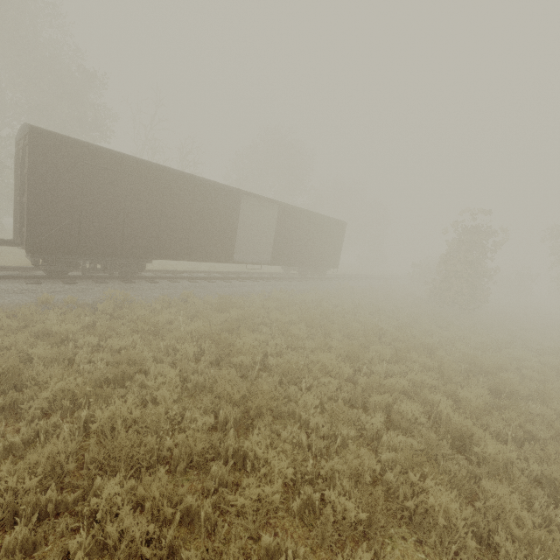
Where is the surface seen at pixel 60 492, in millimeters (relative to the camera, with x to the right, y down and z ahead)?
(-2725, 2638, 3480)

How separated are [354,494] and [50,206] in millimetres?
10806

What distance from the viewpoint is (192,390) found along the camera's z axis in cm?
594

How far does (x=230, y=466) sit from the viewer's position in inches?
162

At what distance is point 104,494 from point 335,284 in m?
18.9

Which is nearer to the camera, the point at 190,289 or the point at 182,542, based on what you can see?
the point at 182,542

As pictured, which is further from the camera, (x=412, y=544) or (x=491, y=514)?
(x=491, y=514)

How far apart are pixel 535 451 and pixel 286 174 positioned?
110 ft

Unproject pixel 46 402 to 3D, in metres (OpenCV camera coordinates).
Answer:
(-3.73, 1.97, 4.48)

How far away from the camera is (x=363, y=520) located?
11.6ft

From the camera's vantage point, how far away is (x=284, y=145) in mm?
34594

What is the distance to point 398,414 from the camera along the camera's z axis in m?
6.05

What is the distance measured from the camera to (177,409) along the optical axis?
4.89 metres

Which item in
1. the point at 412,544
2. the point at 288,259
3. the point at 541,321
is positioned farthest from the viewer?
the point at 541,321

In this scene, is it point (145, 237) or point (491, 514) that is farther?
point (145, 237)

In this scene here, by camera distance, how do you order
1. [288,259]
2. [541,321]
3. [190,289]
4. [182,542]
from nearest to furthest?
[182,542], [190,289], [288,259], [541,321]

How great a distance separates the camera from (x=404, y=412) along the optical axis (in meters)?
5.73

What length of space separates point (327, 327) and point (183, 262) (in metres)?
14.6

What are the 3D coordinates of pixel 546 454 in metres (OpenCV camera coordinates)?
(4.77, 3.12, 5.01)

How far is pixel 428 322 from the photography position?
47.9ft

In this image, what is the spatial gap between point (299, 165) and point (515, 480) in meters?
34.9
